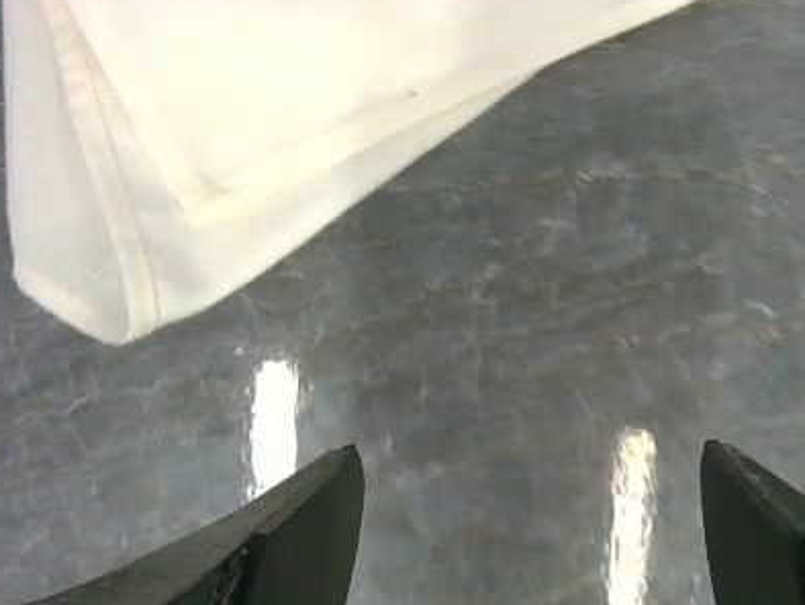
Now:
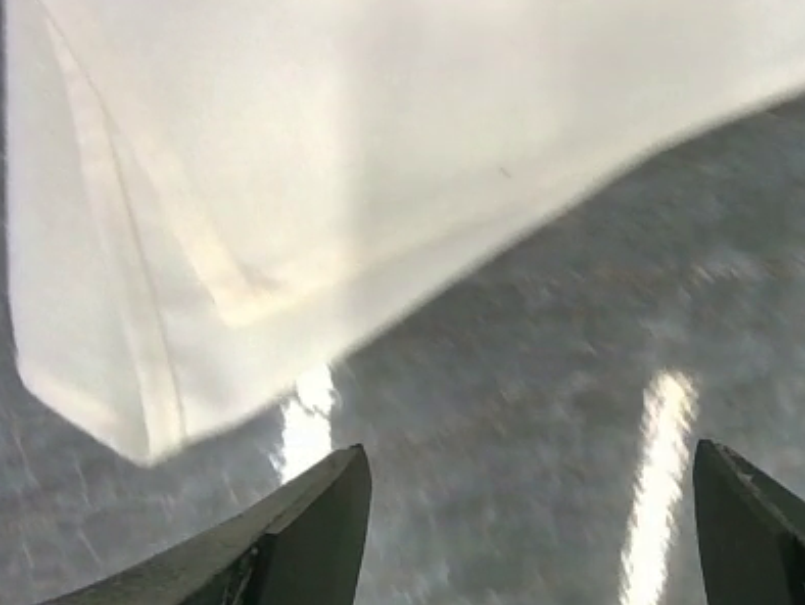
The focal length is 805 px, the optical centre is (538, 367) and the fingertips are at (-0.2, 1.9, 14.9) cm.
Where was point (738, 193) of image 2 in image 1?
[605, 108]
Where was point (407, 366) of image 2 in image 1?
[343, 263]
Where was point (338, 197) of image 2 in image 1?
[278, 118]
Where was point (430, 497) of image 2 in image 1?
[371, 377]
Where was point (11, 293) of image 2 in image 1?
[8, 208]
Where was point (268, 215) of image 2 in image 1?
[223, 133]
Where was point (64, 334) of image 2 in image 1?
[54, 239]
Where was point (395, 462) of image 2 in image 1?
[338, 348]
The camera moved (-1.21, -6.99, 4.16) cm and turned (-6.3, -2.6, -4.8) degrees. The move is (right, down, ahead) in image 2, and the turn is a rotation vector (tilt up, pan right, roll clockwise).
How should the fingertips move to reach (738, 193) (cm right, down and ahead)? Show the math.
Match in image 1: (605, 108)
Lens distortion: small
With the camera's turn undone = (605, 108) rotated by (6.3, 2.6, 4.8) degrees = (672, 13)
Disparity in y = 13 − 193 = -180 px
Pixels from centre = 13 − 367 = -354 px
Depth = (focal length × move down − pixels from centre × move ahead) ÷ disparity = (805 × (-6.99) − (-354) × 4.16) ÷ (-180) = (-5626.95 − (-1472.64)) ÷ (-180) = -4154.31 ÷ (-180) = 23.1 cm
Right of the camera = (x − centre x) × depth ÷ focal length = (738 − 538) × 23.1 ÷ 805 = 5.7 cm
Down from the camera = (y − centre y) × depth ÷ focal length = (193 − 367) × 23.1 ÷ 805 = -5.0 cm
Offset = (right, down, depth) − fingertips = (5.7, -5.0, 23.1) − (-0.2, 1.9, 14.9) = (5.9, -6.9, 8.2) cm
Between the fingers? no
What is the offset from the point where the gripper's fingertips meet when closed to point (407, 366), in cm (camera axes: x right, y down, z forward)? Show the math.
Match in image 1: (343, 263)
Lens distortion: small
With the camera's turn undone = (343, 263) rotated by (6.3, 2.6, 4.8) degrees = (391, 158)
Disparity in y = 158 − 366 = -208 px
Pixels from centre = 158 − 367 = -209 px
Depth = (focal length × move down − pixels from centre × move ahead) ÷ disparity = (805 × (-6.99) − (-209) × 4.16) ÷ (-208) = (-5626.95 − (-869.44)) ÷ (-208) = -4757.51 ÷ (-208) = 22.9 cm
Right of the camera = (x − centre x) × depth ÷ focal length = (407 − 538) × 22.9 ÷ 805 = -3.7 cm
Down from the camera = (y − centre y) × depth ÷ focal length = (366 − 367) × 22.9 ÷ 805 = 0.0 cm
Offset = (right, down, depth) − fingertips = (-3.7, 0.0, 22.9) − (-0.2, 1.9, 14.9) = (-3.5, -1.9, 8.0) cm
Between the fingers? no
